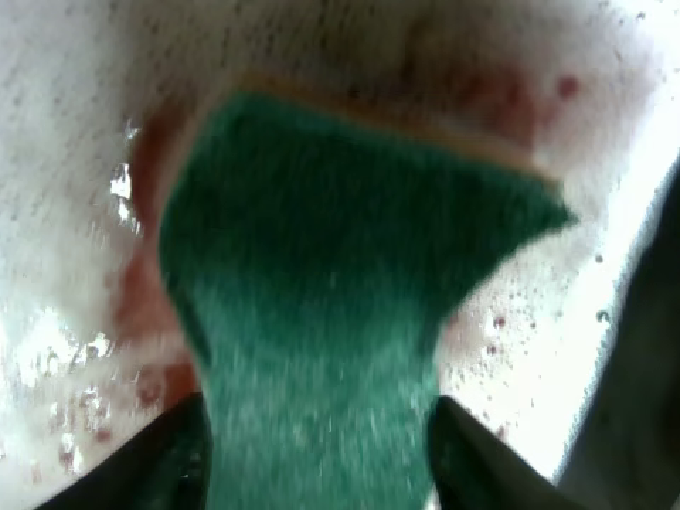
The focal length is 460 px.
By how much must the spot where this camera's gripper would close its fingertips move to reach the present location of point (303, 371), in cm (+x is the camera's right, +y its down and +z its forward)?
(-0.2, -1.1, -0.7)

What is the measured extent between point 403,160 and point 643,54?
61 millimetres

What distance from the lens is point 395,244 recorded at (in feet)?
0.269

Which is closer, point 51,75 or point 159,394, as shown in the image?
point 51,75

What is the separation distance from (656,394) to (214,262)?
11.1cm

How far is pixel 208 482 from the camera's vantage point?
3.68 inches

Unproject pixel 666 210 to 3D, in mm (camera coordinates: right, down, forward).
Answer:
(76, -10, 110)

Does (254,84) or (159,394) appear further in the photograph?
(159,394)

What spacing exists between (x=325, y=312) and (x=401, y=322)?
15 millimetres

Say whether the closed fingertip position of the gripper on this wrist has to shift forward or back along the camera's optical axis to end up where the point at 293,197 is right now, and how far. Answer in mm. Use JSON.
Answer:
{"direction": "back", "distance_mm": 17}

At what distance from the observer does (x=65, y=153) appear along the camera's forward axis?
0.303 ft

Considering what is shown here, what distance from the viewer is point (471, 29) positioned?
0.090 meters

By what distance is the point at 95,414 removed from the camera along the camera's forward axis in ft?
0.398

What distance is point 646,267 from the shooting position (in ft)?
0.378

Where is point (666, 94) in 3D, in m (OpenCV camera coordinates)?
(0.070, -0.034, 0.101)

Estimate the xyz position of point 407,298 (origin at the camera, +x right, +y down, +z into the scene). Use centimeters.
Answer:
(1.2, 0.8, 8.6)

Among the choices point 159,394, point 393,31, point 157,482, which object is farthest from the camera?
point 159,394

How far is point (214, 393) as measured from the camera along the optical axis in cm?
8.7

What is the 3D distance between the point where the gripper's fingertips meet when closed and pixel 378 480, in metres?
0.020

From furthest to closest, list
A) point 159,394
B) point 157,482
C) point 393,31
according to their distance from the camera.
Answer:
1. point 159,394
2. point 393,31
3. point 157,482

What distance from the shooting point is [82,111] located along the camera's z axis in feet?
0.292

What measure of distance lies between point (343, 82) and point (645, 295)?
91mm

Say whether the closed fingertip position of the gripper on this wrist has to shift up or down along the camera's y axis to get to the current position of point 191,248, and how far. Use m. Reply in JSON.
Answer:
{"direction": "up", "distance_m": 0.035}

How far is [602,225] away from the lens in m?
0.114

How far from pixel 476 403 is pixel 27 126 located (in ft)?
0.432

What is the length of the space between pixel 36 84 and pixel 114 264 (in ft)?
0.131
